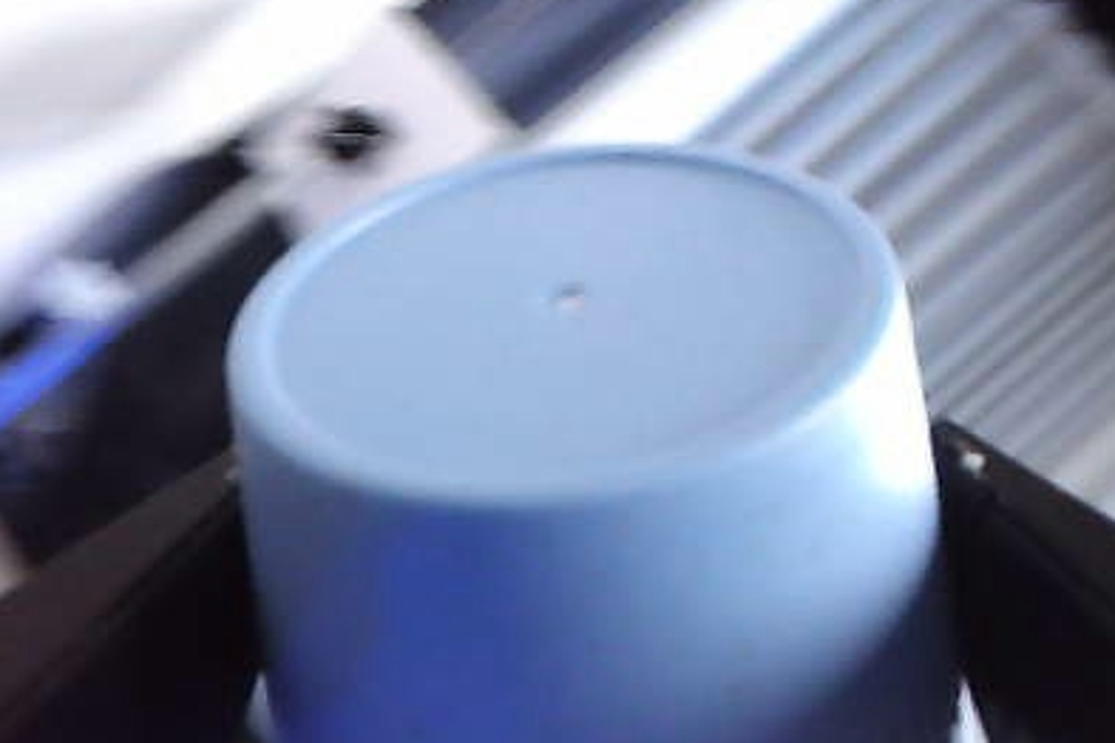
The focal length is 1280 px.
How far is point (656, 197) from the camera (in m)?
0.117
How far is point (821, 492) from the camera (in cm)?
9.3
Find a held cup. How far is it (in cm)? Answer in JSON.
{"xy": [585, 466], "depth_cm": 8.9}
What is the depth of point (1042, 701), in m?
0.105
